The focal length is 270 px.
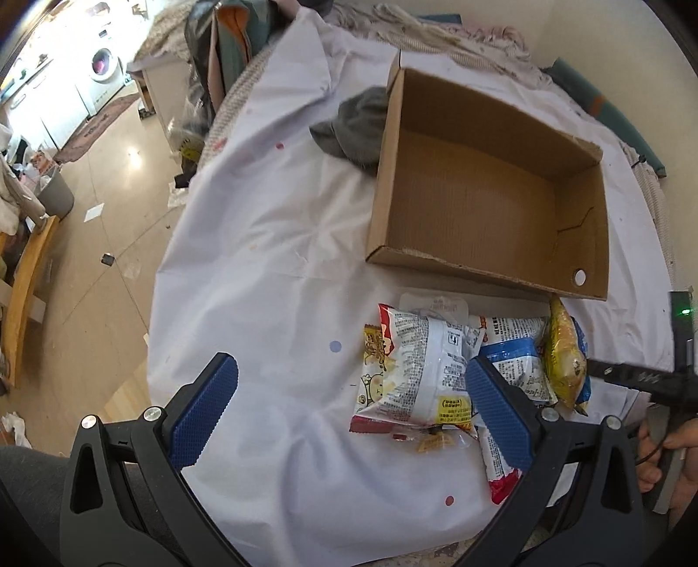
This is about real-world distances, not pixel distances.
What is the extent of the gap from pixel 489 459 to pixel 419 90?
359 mm

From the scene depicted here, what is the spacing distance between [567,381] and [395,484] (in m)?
0.171

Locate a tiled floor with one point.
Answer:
(100, 209)

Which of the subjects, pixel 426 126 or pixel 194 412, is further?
pixel 426 126

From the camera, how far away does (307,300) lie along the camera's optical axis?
0.241m

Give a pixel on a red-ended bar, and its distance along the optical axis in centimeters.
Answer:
[501,475], 17.0 centimeters

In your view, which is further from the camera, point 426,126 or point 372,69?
point 372,69

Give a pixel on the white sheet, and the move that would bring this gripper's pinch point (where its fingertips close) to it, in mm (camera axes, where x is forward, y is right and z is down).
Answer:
[271,261], offset (122, -77, -53)

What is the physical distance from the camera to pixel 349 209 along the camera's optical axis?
11.59 inches

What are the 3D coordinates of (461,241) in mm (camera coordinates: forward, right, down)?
(285, 126, -44)

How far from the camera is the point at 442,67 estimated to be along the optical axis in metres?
0.566

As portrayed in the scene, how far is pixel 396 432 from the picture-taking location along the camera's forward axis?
0.202 metres

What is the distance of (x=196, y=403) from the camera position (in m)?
0.071

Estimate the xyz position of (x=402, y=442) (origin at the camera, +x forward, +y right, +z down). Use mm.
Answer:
(198, 45, 140)

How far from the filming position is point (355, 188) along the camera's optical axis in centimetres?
30.6

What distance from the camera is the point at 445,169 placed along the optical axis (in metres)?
0.290

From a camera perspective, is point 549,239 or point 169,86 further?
point 169,86

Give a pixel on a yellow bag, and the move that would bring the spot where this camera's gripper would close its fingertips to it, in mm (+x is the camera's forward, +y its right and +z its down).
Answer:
[562,353], offset (44, 186, 30)

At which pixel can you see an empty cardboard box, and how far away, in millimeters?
[484, 196], 293 millimeters

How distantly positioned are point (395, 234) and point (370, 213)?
0.130ft

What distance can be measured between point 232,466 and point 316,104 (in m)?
0.485

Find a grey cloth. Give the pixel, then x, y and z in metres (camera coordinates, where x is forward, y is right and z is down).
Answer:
(353,130), at (0.310, 0.004, -0.193)

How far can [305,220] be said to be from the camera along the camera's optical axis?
28.2 centimetres
